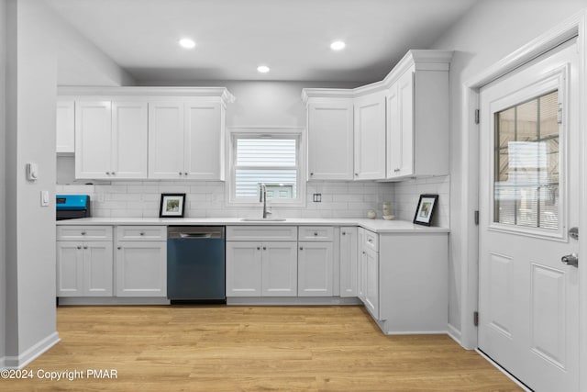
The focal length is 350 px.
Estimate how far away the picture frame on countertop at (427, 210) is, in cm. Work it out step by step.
Edges: (429, 193), (421, 225)
Actual size: about 30.7 cm
Size in the image = sqrt((429 - 421)^2 + (225 - 193)^2) = 33 px
Distance = focal length * actual size / size in the image = 350 * 30.7 / 33 = 325.6 cm
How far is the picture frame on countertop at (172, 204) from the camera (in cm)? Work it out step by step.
Edges: (159, 205), (185, 205)
Actual size: about 31.1 cm
Size in the image = 185 - 159 = 26 px
Distance = focal length * actual size / size in the image = 350 * 31.1 / 26 = 418.7 cm
